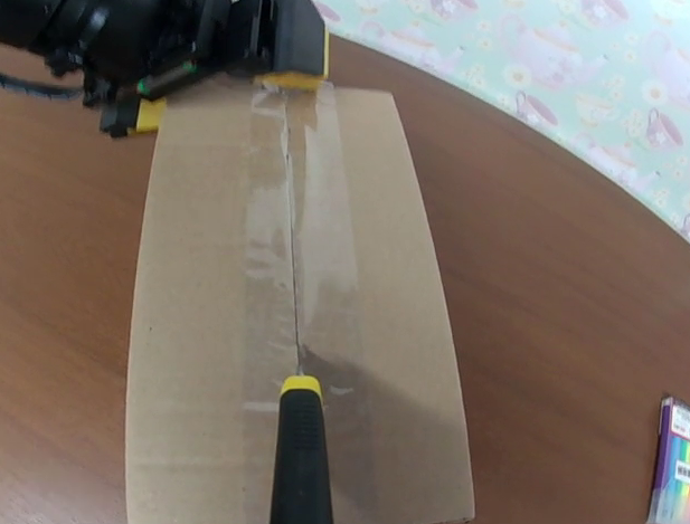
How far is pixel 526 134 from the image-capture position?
0.541 m

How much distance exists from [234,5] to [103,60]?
66mm

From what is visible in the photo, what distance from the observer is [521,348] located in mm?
394

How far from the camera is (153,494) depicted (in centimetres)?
13.4

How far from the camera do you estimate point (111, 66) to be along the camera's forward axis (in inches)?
7.22

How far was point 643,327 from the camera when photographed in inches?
17.48

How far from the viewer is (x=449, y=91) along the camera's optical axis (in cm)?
54.5

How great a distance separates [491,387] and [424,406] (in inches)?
8.91

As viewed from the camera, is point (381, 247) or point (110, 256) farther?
point (110, 256)

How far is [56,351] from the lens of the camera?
0.310 m

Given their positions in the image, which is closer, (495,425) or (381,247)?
(381,247)

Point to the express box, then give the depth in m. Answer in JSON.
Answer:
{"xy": [206, 324], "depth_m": 0.167}

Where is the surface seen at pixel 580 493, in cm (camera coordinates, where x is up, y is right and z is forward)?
(-19.8, 21.6, 34.0)

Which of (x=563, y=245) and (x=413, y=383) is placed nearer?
(x=413, y=383)

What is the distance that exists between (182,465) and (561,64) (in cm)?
58.3

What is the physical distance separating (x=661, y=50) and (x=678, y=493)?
0.494 meters

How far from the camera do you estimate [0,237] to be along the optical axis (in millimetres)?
342

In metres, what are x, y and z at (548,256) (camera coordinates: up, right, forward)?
(0.010, 0.210, 0.452)
